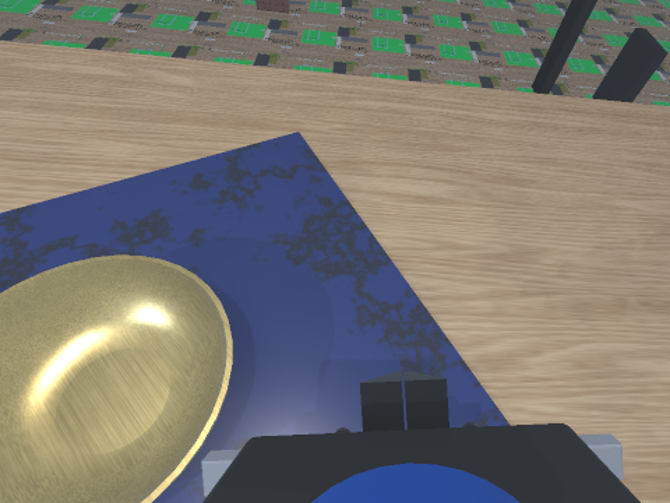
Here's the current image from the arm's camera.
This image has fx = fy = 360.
The approach-axis offset between the TCP and the spot at pixel x=325, y=323 is 4 inches.
Going by the hand-eye camera, the hand must shift toward the spot at pixel x=602, y=172 up.
In the photo, the bowl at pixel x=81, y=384 is found to the left of the gripper.
The forward distance from the fingertips along the gripper's pointing direction to the spot at pixel x=602, y=172 is 10 inches.
In the photo, the spot at pixel x=325, y=323 is found to the left of the gripper.
Relative to my fingers, the spot at pixel x=602, y=172 is on my right.
